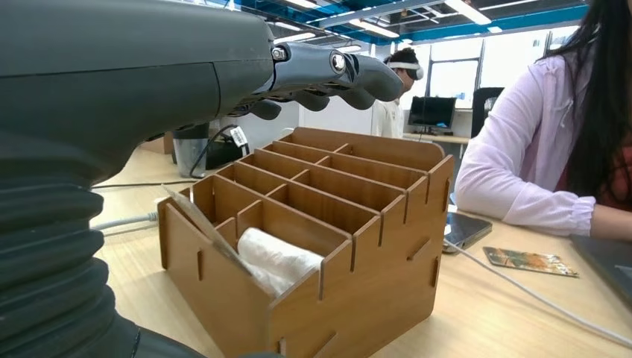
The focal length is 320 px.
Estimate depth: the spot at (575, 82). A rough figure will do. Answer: 51 centimetres
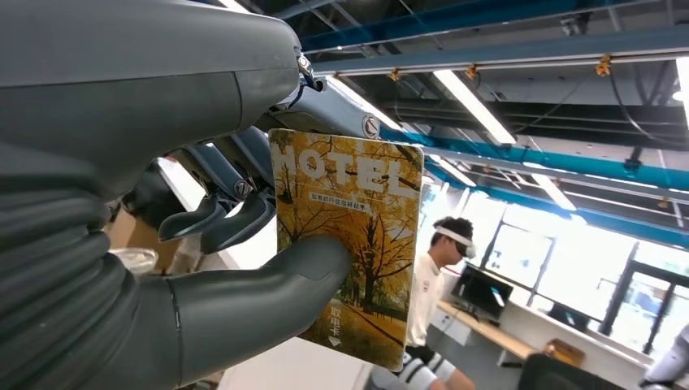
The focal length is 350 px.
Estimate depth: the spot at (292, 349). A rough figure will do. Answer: 40 centimetres
